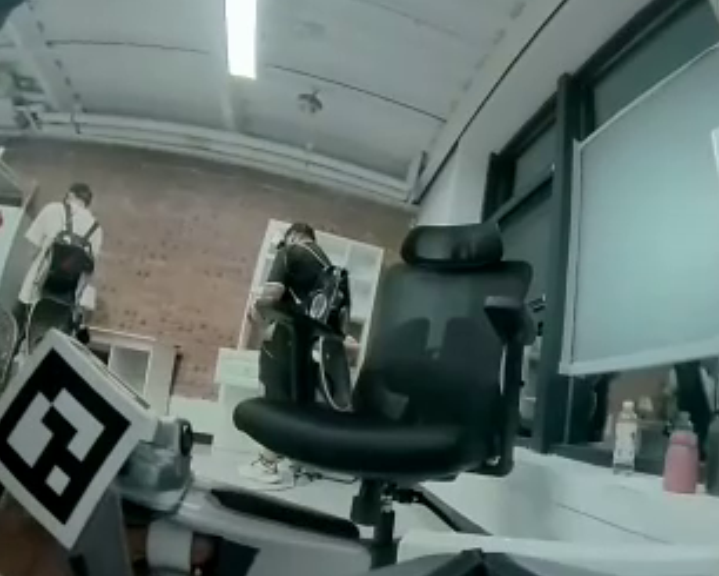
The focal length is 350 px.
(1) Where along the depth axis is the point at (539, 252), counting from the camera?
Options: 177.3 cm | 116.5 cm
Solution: 177.3 cm
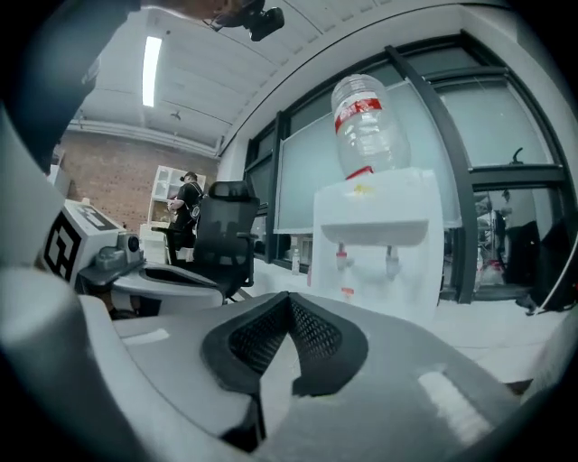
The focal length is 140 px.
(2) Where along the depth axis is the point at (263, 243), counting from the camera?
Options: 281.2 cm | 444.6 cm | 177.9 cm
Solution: 177.9 cm
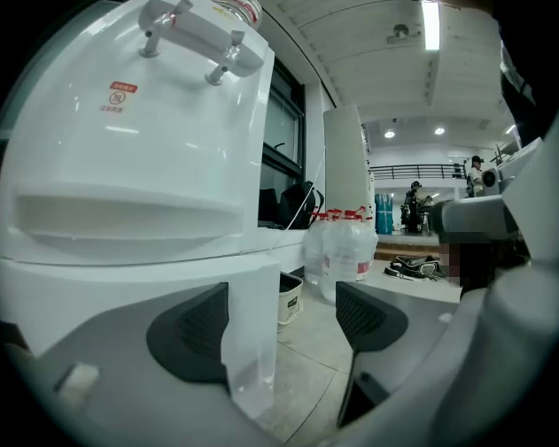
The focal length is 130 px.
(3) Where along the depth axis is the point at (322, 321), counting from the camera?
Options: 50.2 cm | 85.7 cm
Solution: 50.2 cm
